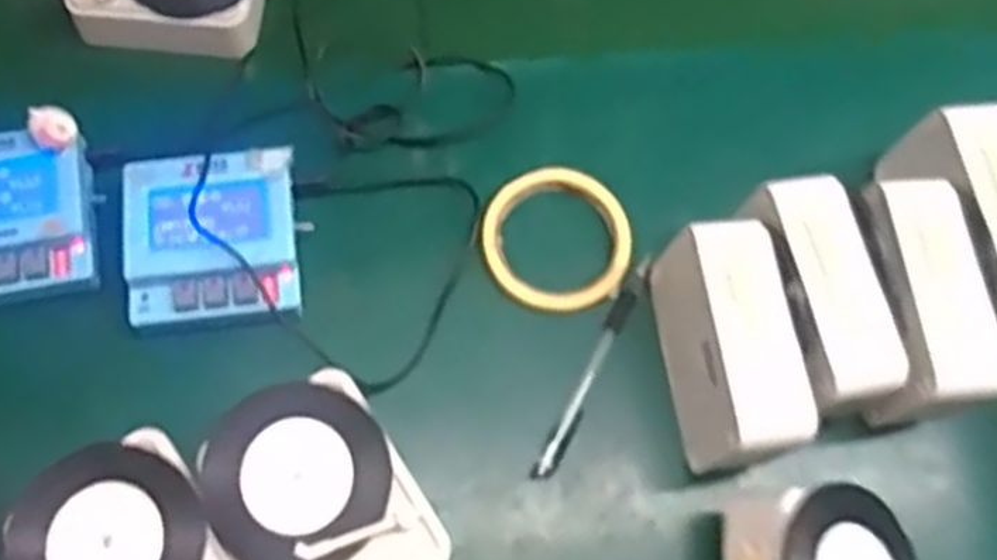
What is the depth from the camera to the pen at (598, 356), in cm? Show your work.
Opposite edges: (648, 255), (537, 480)
Physical span across the view ≈ 15.3 cm
Span in pixels = √((648 - 537)² + (480 - 255)²) = 251 px
Focal length ≈ 1040 px
Depth = focal length × physical span / span in pixels = 1040 × 15.3 / 251 = 63.4 cm
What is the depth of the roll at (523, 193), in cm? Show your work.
Opposite edges: (478, 240), (634, 240)
Physical span across the view ≈ 9.9 cm
Span in pixels = 634 - 478 = 156 px
Depth = focal length × physical span / span in pixels = 1040 × 9.9 / 156 = 66.0 cm
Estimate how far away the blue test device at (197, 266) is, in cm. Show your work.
Opposite edges: (213, 153), (213, 321)
Physical span across the view ≈ 10.3 cm
Span in pixels = 321 - 153 = 168 px
Depth = focal length × physical span / span in pixels = 1040 × 10.3 / 168 = 63.8 cm
